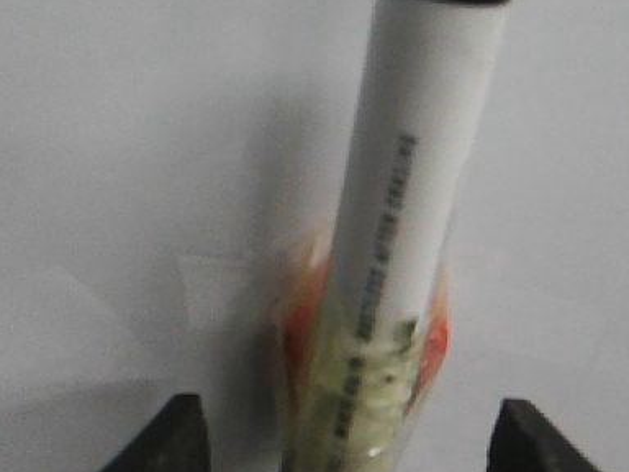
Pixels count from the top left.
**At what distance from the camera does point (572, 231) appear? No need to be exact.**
Roughly 14cm

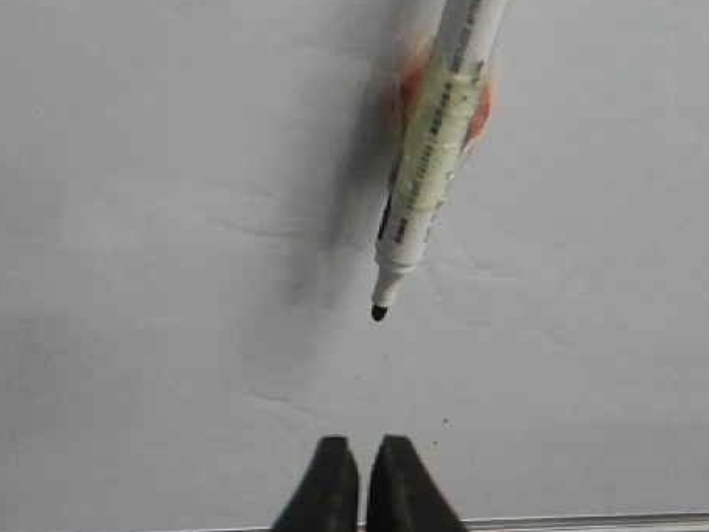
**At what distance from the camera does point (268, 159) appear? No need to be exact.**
Roughly 22cm

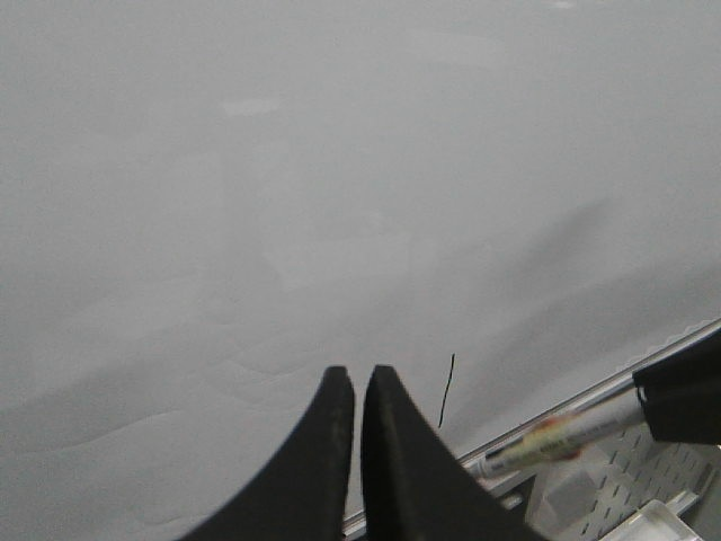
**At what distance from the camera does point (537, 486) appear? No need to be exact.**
Roughly 48cm

